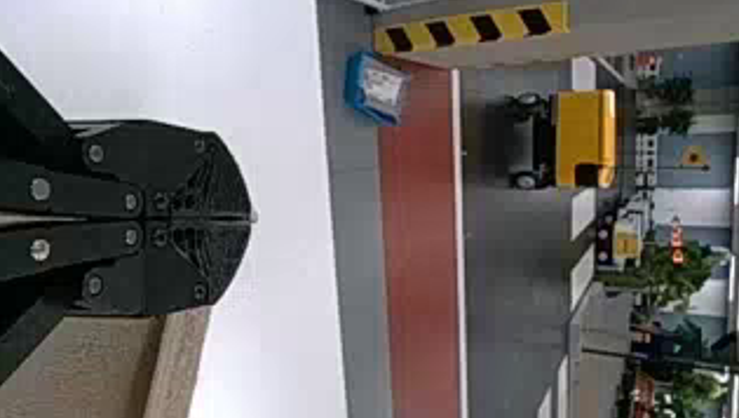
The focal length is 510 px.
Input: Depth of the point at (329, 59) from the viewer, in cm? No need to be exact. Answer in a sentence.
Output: In this image, the depth of the point at (329, 59) is roughly 192 centimetres.
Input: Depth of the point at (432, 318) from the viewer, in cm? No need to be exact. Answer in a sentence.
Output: In this image, the depth of the point at (432, 318) is roughly 279 centimetres.
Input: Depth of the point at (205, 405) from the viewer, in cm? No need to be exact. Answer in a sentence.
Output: In this image, the depth of the point at (205, 405) is roughly 47 centimetres.
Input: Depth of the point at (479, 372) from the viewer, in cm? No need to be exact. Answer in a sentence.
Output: In this image, the depth of the point at (479, 372) is roughly 348 centimetres.
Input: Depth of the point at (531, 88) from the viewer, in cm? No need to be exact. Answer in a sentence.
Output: In this image, the depth of the point at (531, 88) is roughly 448 centimetres.
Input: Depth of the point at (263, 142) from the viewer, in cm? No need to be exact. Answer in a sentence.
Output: In this image, the depth of the point at (263, 142) is roughly 52 centimetres.
